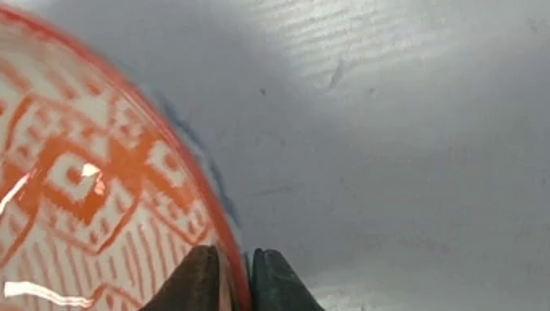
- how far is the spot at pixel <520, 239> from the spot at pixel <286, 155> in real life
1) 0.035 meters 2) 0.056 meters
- 2)
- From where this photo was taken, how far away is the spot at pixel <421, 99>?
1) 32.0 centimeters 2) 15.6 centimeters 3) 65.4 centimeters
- 2)
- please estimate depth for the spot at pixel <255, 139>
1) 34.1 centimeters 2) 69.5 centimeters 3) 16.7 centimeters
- 3)
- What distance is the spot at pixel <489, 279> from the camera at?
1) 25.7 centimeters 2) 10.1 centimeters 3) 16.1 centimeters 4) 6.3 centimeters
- 3)
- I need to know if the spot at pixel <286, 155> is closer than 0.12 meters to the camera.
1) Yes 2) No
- 2)
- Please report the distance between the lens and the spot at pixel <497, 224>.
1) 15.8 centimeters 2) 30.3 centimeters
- 1)
